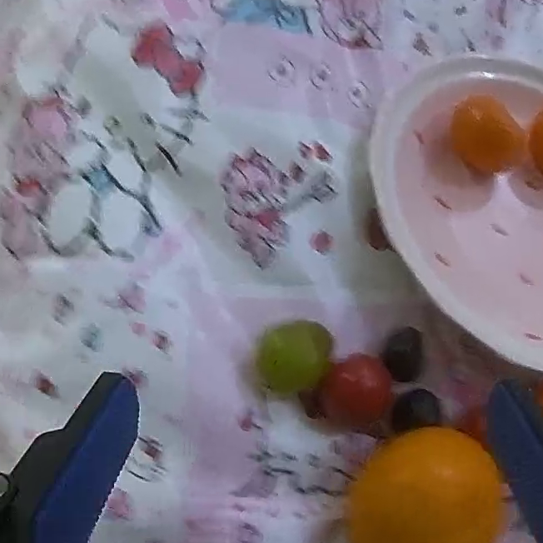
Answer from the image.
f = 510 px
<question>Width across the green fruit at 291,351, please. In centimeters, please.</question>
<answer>2.9 cm</answer>
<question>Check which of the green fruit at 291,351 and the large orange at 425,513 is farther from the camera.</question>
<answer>the green fruit</answer>
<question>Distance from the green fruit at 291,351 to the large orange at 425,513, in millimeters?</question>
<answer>78 mm</answer>
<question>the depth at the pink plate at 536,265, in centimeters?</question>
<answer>25.4 cm</answer>
